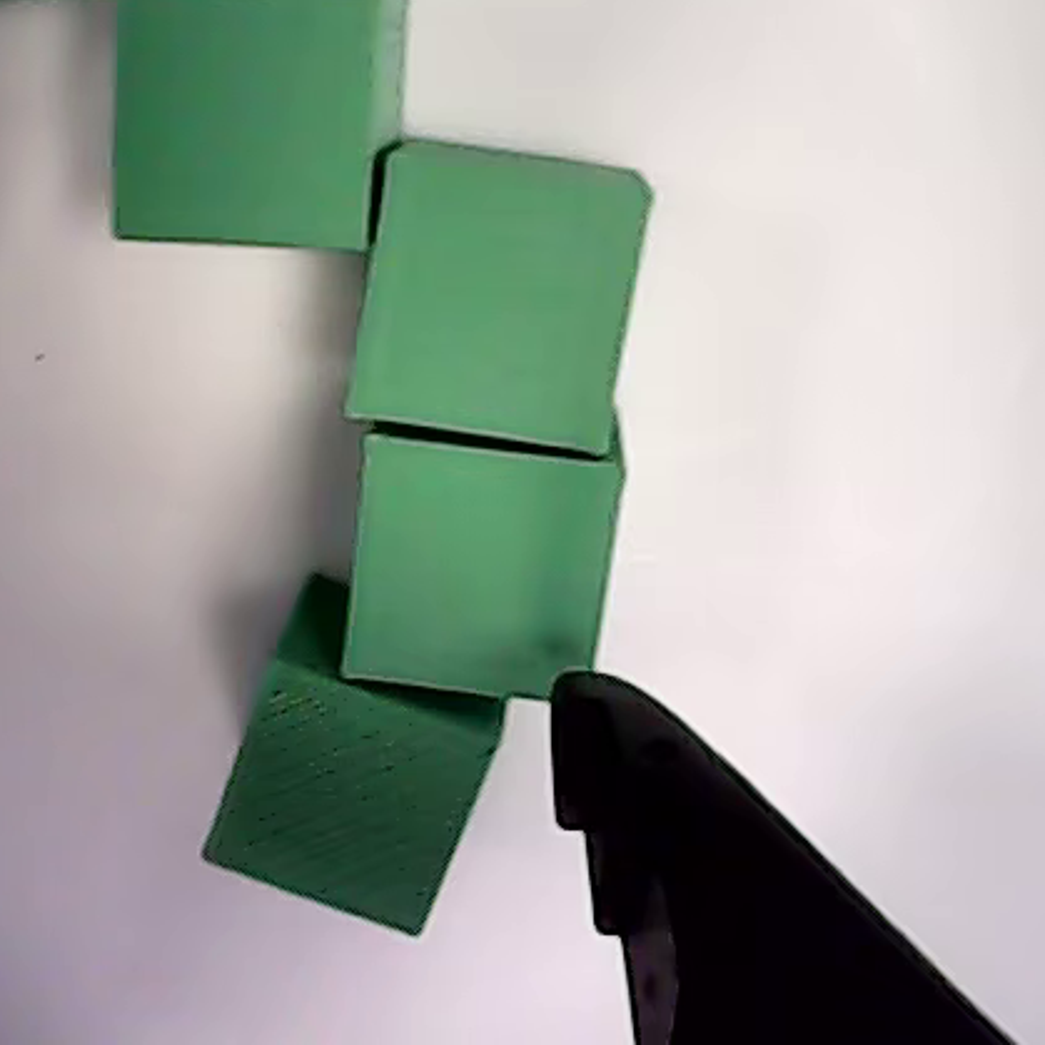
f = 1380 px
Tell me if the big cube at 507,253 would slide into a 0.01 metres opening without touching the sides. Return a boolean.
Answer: false
